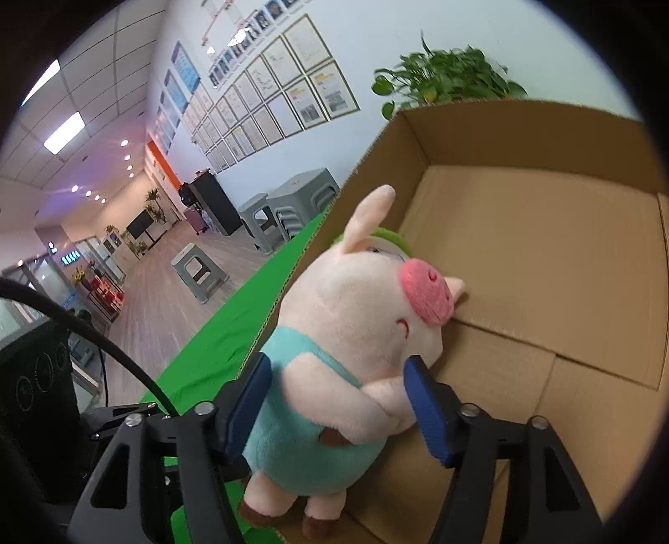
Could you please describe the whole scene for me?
A black gripper with dark blue pads is positioned around a plush pig, with an open cardboard box beside and behind it. The box rests on a green-covered surface in a bright indoor space. Grey stools, a leafy plant and a wall of framed documents can be seen in the background.
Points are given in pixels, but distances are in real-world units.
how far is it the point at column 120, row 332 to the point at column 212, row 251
220.7 cm.
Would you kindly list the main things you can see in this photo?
I can see a plush pig, a cardboard box, a black gripper, a green cover, grey stools, a leafy plant and framed documents on a wall.
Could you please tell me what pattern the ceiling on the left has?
A grid of panels
